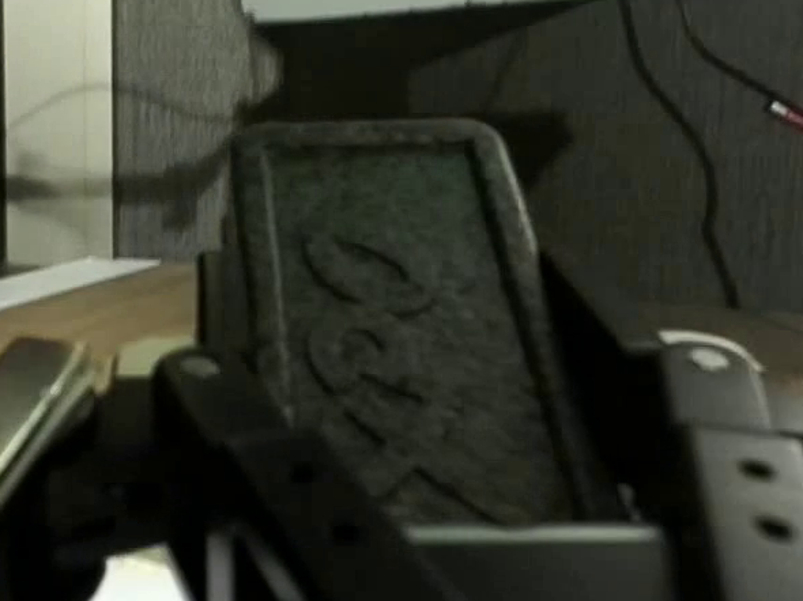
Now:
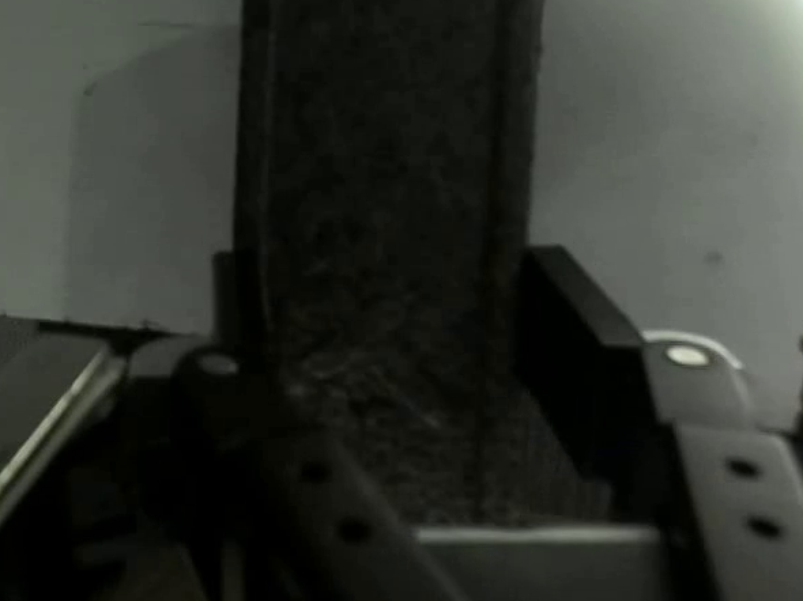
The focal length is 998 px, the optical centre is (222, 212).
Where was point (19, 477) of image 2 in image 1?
on the gripper
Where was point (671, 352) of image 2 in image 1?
on the gripper
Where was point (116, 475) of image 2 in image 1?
on the gripper
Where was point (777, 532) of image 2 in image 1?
on the gripper
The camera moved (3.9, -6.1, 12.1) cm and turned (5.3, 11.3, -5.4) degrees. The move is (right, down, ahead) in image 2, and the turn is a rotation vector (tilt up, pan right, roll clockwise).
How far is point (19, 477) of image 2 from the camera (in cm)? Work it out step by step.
Same point in image 1: it moves with the camera, so can't triangulate
Depth by eye ≈ 10.0 cm
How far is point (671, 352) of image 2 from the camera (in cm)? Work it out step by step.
Same point in image 1: it moves with the camera, so can't triangulate
Depth by eye ≈ 12.7 cm
